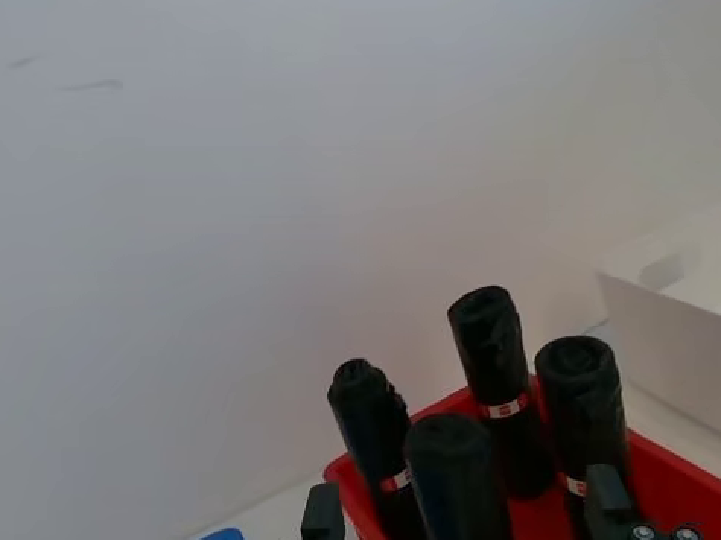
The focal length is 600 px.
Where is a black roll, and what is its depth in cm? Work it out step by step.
Pixel: (458, 487)
Edges: (425, 528), (505, 508)
Size in pixels = √((505 − 425)² + (528 − 508)²) = 82 px
Physical size ≈ 3.8 cm
Depth = focal length × physical size / size in pixels = 600 × 3.8 / 82 = 27.8 cm
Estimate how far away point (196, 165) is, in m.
0.431
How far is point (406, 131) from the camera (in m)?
0.499
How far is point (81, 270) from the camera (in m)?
0.412
